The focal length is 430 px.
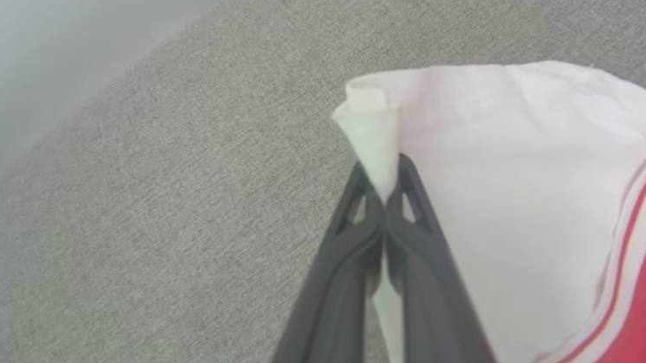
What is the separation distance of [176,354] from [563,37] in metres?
0.232

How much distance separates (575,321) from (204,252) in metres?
0.165

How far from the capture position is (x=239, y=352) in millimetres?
198

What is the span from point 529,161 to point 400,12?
106 millimetres

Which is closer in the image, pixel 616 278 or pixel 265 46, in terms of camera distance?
pixel 616 278

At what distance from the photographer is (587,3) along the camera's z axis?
18.5 cm

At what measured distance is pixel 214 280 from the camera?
0.209 meters

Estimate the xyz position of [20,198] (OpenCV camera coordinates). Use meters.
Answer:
(-0.163, 0.009, 0.260)

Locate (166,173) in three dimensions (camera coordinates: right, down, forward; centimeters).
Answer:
(-7.8, -0.5, 23.2)

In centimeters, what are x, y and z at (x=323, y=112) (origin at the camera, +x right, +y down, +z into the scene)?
(0.0, -3.4, 21.3)

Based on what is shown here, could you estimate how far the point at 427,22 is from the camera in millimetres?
209

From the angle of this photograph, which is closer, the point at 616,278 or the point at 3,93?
the point at 616,278

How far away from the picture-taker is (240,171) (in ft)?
0.718

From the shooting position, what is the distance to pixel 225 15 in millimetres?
254

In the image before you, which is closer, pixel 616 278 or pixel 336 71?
pixel 616 278

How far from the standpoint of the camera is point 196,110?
239mm

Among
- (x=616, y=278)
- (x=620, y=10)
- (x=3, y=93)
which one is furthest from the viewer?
(x=3, y=93)

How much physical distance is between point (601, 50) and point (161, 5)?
382mm

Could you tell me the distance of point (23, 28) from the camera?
0.380 metres

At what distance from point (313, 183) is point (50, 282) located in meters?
0.141

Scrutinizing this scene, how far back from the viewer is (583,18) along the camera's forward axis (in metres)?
0.183

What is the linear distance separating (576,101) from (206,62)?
0.195m

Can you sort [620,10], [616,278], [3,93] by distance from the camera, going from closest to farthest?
[616,278], [620,10], [3,93]
